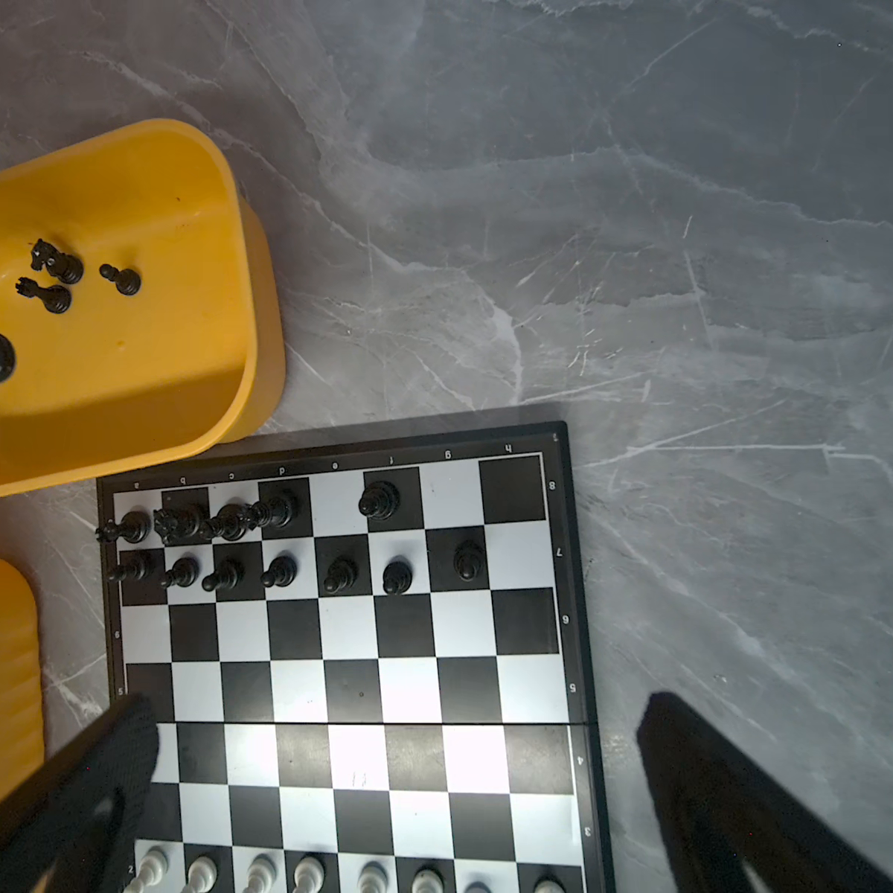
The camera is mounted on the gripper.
* **forward TCP travel left to the black chessman near (132, 528):** 7.1 inches.
* **forward TCP travel left to the black pawn near (281, 571):** 6.0 inches.
* **forward TCP travel left to the board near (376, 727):** 4.5 inches.
